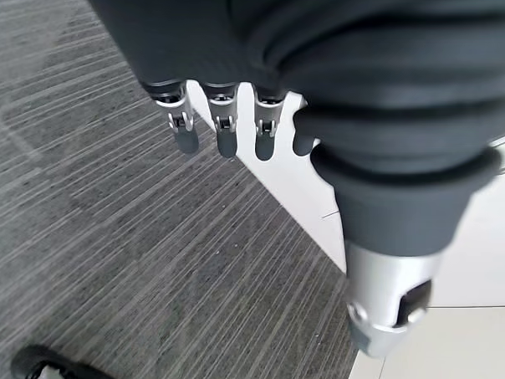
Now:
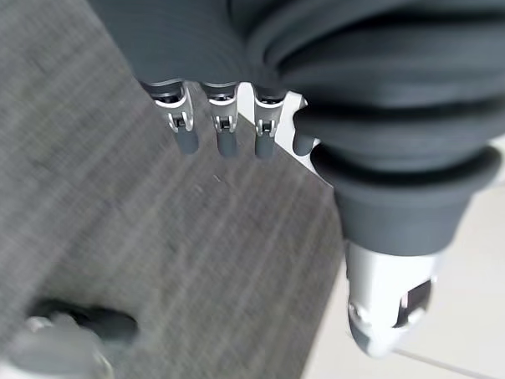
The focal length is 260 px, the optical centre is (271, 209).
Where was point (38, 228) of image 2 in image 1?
[54, 266]
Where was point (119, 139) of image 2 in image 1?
[158, 194]
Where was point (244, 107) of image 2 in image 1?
[274, 185]
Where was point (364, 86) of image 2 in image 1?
on the gripper
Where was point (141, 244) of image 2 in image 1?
[148, 302]
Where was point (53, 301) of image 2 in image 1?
[41, 347]
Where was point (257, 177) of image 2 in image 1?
[275, 251]
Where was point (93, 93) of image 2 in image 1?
[146, 151]
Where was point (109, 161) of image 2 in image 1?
[142, 213]
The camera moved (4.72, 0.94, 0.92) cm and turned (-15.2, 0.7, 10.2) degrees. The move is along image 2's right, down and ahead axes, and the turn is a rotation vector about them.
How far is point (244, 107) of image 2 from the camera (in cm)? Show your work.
Match in image 1: (274, 185)
Lens distortion: small
Corrected for the turn = (274, 185) rotated by (15.2, -0.7, -10.2) degrees = (260, 112)
Shift in x = 260 - 244 = 16 px
Pixels from centre = 260 - 271 = -11 px
Depth = (focal length * move right - pixels from centre * move ahead) / shift = (260 * 4.72 - (-11) * 0.92) / 16 = (1227.2 - (-10.12)) / 16 = 1237.32 / 16 = 77.3 cm
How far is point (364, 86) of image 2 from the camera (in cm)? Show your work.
Match in image 1: it moves with the camera, so can't triangulate
Depth ~ 4.8 cm
